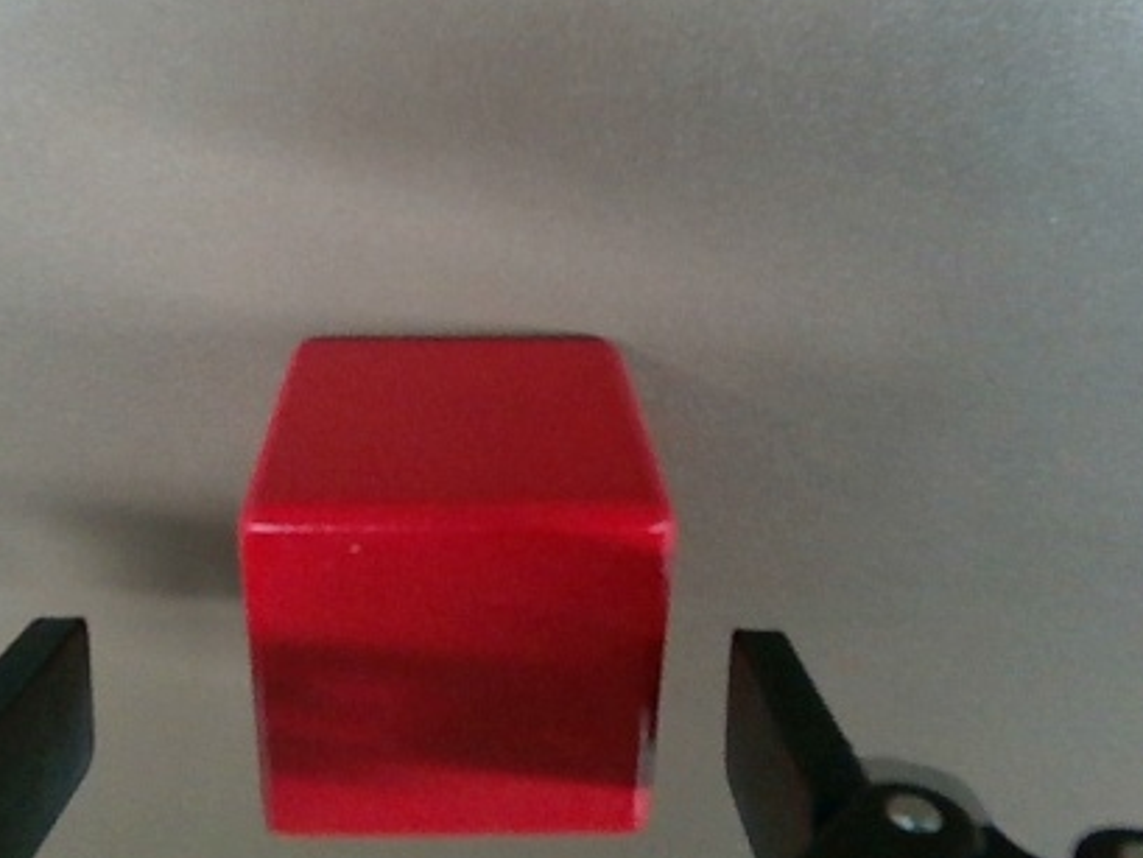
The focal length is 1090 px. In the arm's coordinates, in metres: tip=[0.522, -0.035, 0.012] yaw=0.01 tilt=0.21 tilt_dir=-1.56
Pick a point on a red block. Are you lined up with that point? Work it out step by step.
Red block: at (459, 526)
Spot straight below the gripper: (409, 695)
Offset right in the picture ≈ 0.008 m
Offset up in the picture ≈ 0.046 m
Picture right, in the arm's axes = (cos(yaw), sin(yaw)) = (cos(0.01), sin(0.01)) = (1.000, 0.010)
Picture up, in the arm's axes = (-sin(yaw), cos(yaw)) = (-0.010, 1.000)
Move = offset right · picture right + offset up · picture up = 0.008 · (1.000, 0.010) + 0.046 · (-0.010, 1.000) = (0.008, 0.046) m
Target = tip + move = (0.522, -0.035) + (0.008, 0.046) = (0.530, 0.011) m
Distance to move = √(0.008² + 0.046²) = 0.047 m
Lined up (within 0.02 m)? 0.047 ≥ 0.02, so no
